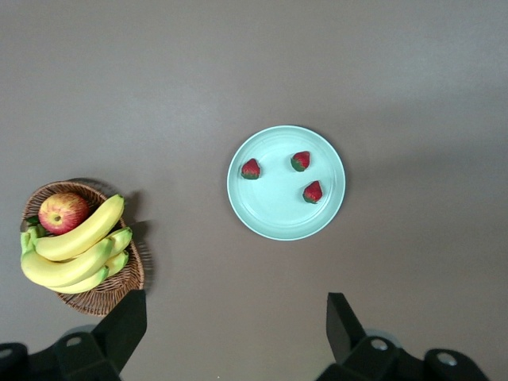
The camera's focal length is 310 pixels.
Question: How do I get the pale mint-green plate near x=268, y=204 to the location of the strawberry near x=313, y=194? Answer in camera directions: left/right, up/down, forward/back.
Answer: Right: 7.3 cm, up: 1.9 cm, back: 3.5 cm

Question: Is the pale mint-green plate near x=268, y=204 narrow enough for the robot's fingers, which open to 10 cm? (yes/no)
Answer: No

